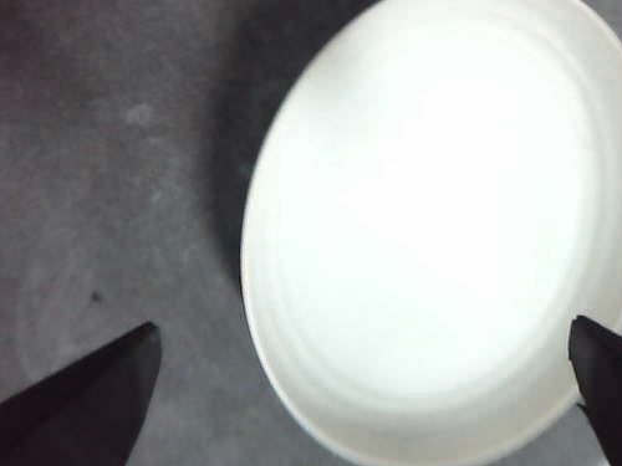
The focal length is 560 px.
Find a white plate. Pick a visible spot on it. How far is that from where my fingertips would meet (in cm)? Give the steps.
Where the fingertips would meet: pixel (372, 335), depth ≈ 12.3 cm
White plate: pixel (458, 200), depth ≈ 25.2 cm
Ahead = object depth - fingertip depth = 25.2 - 12.3 = 12.9 cm
Right of the fingertips ≈ 4.0 cm
Down from the fingertips ≈ -2.9 cm
Straight-line distance = √(ahead² + right² + down²) = √(12.9² + 4.0² + (-2.9)²) = 13.8 cm
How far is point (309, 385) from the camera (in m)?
0.23
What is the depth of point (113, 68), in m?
0.20
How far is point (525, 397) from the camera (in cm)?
27.1
